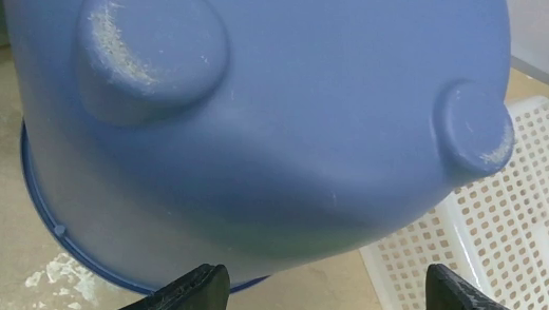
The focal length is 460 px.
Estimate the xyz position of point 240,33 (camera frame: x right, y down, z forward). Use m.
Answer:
(-0.009, -0.035, 0.138)

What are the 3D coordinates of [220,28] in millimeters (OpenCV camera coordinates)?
(-14, -34, 132)

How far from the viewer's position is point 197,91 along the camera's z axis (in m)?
0.126

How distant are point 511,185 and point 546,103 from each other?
4.34 inches

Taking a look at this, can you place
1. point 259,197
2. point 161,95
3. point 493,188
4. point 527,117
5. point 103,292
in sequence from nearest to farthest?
point 161,95, point 259,197, point 103,292, point 493,188, point 527,117

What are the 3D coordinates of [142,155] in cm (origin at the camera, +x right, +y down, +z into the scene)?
(-3.7, 0.1, 13.9)

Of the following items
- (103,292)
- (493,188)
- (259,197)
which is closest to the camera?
(259,197)

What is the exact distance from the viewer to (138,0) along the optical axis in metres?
0.124

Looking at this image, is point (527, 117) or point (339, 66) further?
point (527, 117)

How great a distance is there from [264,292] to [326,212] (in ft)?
0.860

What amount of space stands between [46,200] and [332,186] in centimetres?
25.8

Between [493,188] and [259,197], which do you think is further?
[493,188]

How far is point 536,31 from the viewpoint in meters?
0.549

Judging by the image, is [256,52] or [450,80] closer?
[256,52]

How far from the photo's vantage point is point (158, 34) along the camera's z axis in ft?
0.405

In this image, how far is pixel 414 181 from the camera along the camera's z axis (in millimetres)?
152

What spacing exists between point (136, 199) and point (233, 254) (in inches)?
1.75

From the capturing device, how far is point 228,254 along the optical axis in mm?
183

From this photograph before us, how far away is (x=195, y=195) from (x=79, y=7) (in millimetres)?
58

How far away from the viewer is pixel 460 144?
0.150m

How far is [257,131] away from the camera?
13.7 centimetres

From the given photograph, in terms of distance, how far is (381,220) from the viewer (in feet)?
0.518

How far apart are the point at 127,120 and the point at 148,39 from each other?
0.075 ft
